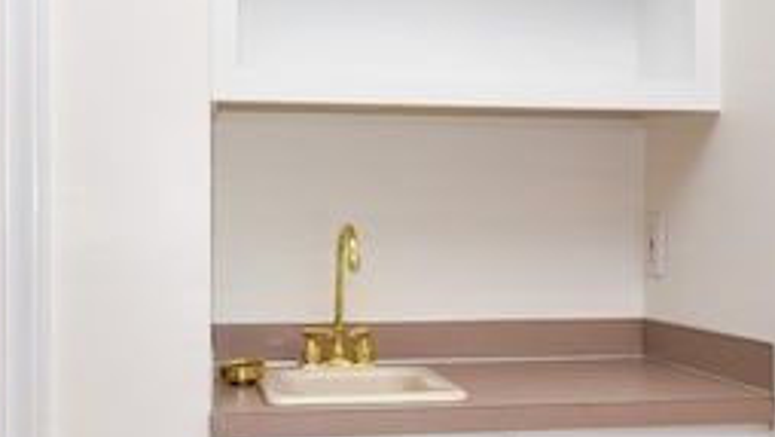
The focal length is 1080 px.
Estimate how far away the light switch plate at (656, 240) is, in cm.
219.9
